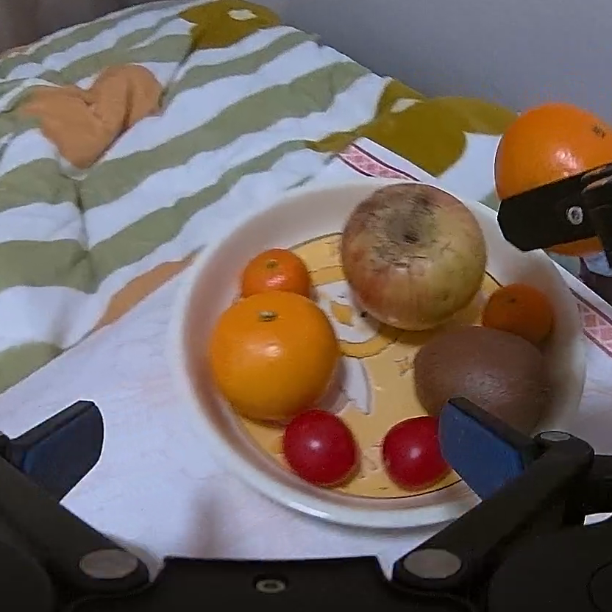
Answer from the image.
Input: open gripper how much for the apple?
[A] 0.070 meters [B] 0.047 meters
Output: A
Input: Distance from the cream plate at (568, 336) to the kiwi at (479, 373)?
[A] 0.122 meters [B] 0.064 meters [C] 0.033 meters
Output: B
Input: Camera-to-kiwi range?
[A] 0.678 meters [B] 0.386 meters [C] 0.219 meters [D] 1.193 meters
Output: C
